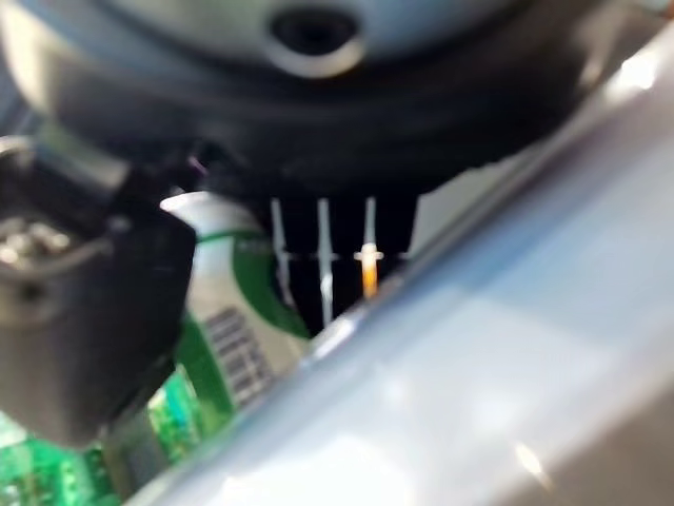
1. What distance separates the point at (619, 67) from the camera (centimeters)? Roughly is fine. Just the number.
8
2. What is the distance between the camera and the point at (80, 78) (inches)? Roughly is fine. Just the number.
2
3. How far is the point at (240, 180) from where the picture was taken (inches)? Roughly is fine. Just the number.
3
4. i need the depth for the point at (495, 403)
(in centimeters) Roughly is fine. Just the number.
5
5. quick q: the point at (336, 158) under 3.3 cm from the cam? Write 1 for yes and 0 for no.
0
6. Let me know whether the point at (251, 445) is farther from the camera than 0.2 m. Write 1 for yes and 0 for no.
0
